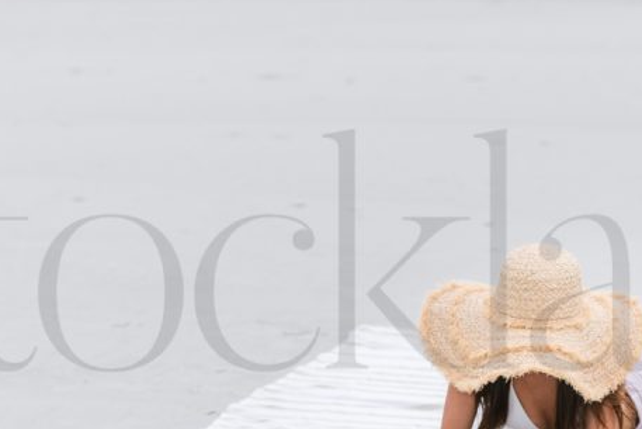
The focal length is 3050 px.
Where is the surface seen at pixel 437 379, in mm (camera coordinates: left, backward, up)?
(-286, -7472, -404)

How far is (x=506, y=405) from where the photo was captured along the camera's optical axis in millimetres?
6173

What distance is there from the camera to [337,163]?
454 inches

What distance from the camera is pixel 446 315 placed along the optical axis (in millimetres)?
5994

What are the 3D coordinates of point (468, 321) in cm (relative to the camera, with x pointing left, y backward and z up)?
(-29, -595, -21)

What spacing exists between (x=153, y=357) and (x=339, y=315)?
0.84 m

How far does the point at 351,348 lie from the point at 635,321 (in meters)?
2.03

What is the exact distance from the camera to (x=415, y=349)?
797cm

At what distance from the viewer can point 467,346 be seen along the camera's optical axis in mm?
5864

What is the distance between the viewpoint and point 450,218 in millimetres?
10243

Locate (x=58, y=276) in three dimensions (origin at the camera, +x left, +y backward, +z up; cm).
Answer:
(79, -923, -19)

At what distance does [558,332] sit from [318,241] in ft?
13.1

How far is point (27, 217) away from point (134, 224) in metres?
0.40

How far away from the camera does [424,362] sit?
7723 mm

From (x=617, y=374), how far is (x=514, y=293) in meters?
0.26

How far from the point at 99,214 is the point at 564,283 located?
4.80 metres

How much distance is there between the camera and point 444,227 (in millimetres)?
10072

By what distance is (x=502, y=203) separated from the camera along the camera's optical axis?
1054cm
